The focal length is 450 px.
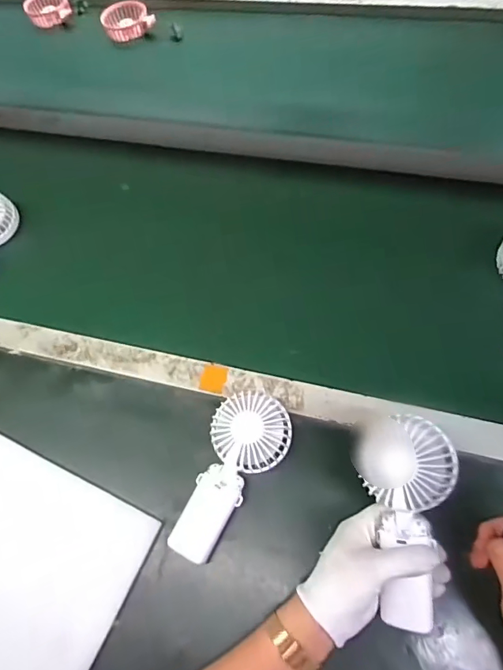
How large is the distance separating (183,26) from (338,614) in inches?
37.40

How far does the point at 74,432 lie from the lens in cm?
53.5

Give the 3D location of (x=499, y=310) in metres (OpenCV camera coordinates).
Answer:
(0.357, -0.035, 0.649)

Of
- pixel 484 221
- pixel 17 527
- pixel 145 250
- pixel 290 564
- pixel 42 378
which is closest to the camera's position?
pixel 290 564

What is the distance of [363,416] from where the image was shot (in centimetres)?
51.2

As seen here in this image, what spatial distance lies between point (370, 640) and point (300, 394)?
9.95 inches

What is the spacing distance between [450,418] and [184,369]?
0.311 meters

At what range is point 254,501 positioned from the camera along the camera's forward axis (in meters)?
0.480

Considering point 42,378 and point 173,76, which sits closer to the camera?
point 42,378

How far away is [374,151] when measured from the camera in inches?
27.59

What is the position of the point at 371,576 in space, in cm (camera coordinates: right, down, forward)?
(10.0, 20.3, 37.7)

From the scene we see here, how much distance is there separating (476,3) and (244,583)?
3.191 feet

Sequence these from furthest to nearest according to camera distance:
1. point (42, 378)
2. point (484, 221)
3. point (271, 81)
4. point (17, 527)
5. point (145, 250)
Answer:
1. point (145, 250)
2. point (271, 81)
3. point (484, 221)
4. point (42, 378)
5. point (17, 527)

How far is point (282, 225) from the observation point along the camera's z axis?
0.789 meters

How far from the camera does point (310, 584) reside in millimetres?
394

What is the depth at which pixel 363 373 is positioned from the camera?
2.544ft

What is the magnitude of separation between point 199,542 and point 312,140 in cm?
59.7

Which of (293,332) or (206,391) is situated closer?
(206,391)

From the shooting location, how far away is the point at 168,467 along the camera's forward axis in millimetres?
512

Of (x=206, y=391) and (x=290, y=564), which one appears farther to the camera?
(x=206, y=391)

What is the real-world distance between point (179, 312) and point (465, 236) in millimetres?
487

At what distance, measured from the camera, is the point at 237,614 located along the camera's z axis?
1.467ft

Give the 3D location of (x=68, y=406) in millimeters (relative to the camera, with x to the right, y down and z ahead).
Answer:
(-222, 86, 546)
